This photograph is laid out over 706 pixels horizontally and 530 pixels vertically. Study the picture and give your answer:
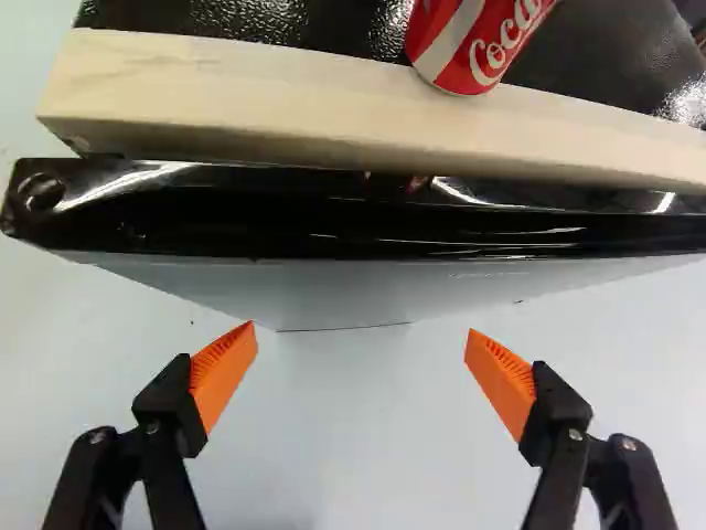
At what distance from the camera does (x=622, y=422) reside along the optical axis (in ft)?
3.401

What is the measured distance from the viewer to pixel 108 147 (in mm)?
126

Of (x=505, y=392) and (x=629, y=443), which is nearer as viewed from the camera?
(x=629, y=443)

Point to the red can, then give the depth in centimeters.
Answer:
(470,44), 11.4 centimeters

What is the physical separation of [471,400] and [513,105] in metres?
1.015

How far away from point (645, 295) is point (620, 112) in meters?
1.572

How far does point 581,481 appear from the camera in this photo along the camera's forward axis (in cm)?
8.8

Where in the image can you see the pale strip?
(276, 94)

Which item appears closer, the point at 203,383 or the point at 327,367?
the point at 203,383

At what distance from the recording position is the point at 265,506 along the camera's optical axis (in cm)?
73.9

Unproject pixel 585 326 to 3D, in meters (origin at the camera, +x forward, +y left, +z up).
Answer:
(1.110, -0.944, -0.200)

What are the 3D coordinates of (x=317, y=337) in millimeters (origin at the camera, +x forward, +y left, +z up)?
(875, 151, -193)

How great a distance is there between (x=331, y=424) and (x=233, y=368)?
79.7 cm

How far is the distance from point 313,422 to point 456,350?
1.829ft

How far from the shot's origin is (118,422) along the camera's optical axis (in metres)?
0.666

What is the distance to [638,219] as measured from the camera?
0.538 feet

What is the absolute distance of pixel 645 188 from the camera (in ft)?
0.551

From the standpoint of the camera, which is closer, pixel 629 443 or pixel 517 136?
pixel 629 443

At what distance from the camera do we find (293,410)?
0.800 metres
